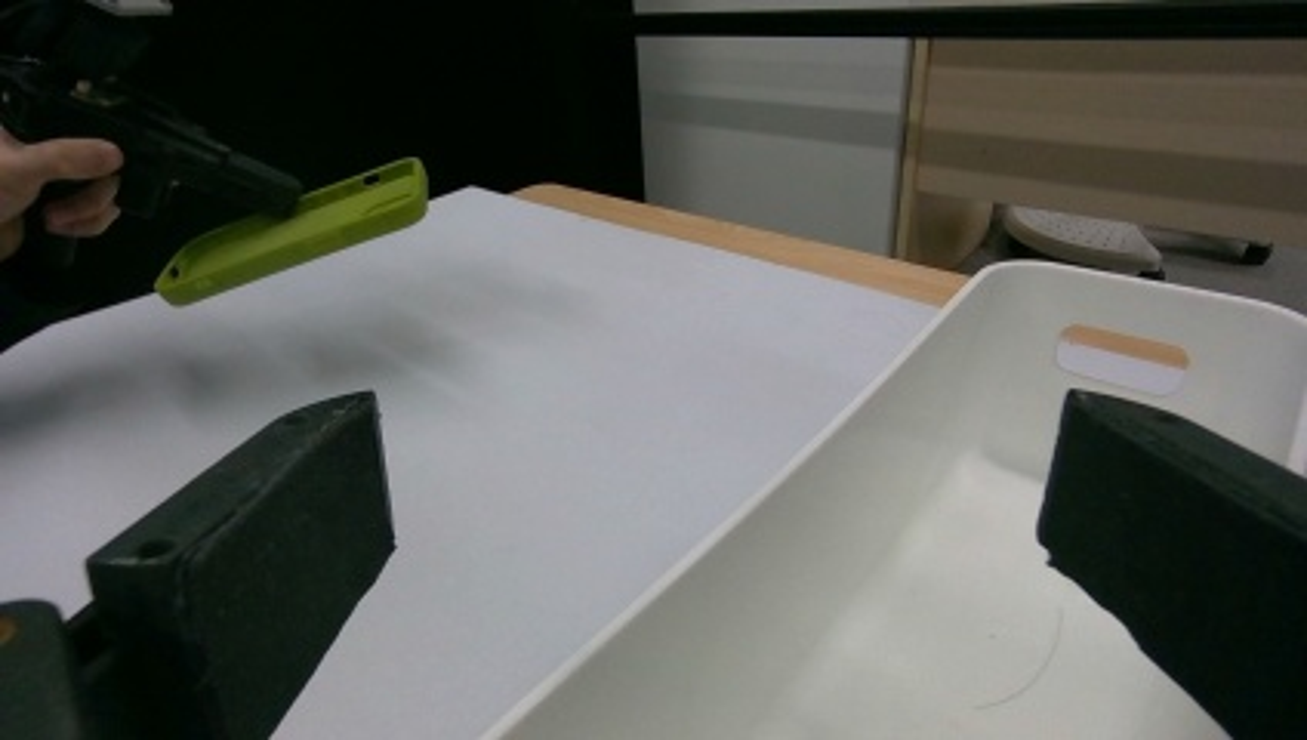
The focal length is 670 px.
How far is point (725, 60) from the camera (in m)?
1.59
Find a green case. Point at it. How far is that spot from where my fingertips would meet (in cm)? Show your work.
Where the fingertips would meet: pixel (704, 420), depth ≈ 11.2 cm
Green case: pixel (365, 208), depth ≈ 37.8 cm
Forward = object depth - fingertip depth = 37.8 - 11.2 = 26.6 cm
Right of the fingertips ≈ -17.1 cm
Down from the fingertips ≈ -10.1 cm
Distance = √(forward² + right² + down²) = √(26.6² + (-17.1)² + (-10.1)²) = 33.2 cm
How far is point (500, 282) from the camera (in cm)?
51.8
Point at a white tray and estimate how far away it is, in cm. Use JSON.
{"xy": [867, 615], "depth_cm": 23.6}
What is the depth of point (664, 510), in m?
0.29
